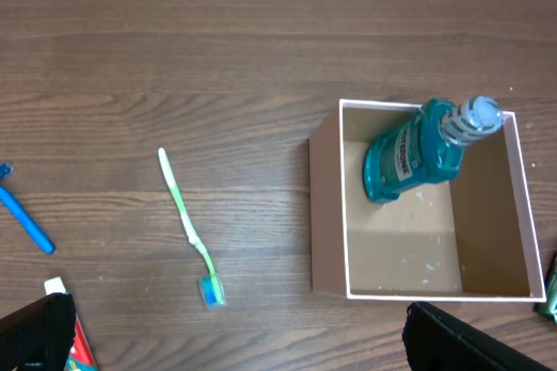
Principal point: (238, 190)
Quick one: the Listerine bottle relative to the gripper fingertips, in centimetres, axes x right, y down, z forward?
(16.0, -6.4, 21.8)
